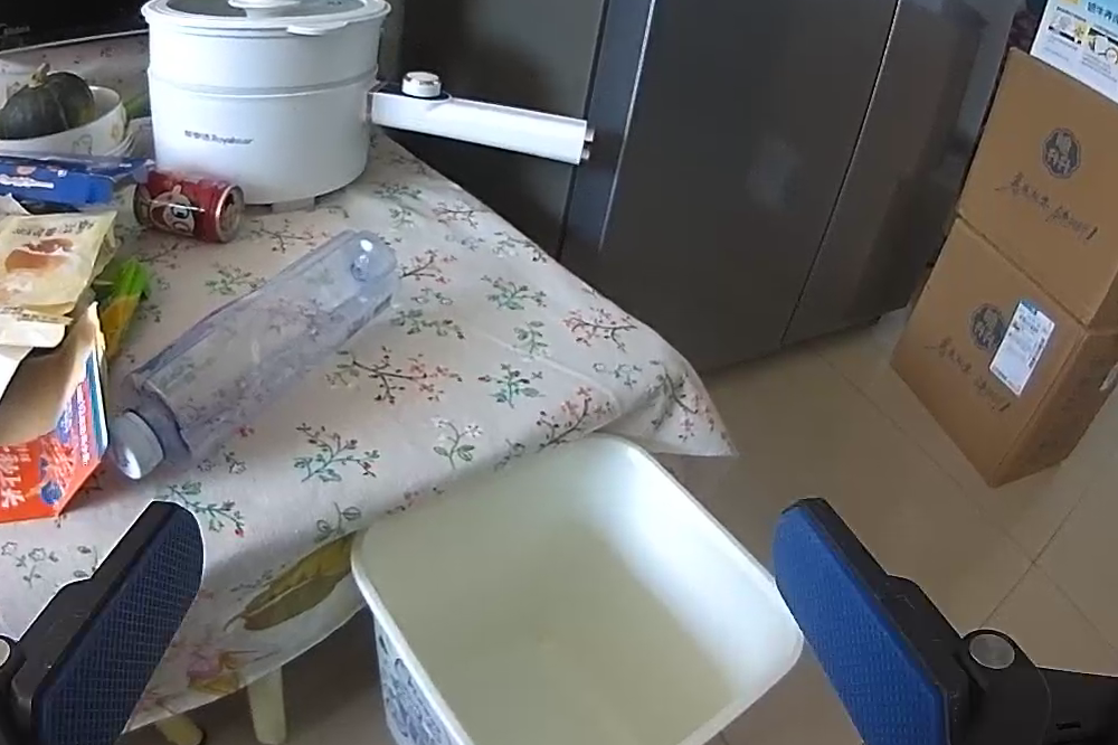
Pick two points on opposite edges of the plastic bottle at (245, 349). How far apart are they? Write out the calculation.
Real span ≈ 6.1 cm
Edges: (218, 309), (276, 395)
Span in the image = √((276 − 218)² + (395 − 309)²) = 104 px
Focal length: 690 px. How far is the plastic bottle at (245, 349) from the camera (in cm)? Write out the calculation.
Depth = focal length × real span / span in the image = 690 × 6.1 / 104 = 40.5 cm
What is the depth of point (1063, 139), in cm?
71.6
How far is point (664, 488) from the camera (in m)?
0.454
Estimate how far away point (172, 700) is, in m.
0.354
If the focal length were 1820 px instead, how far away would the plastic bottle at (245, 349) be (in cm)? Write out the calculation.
Depth = focal length × real span / span in the image = 1820 × 6.1 / 104 = 106.8 cm
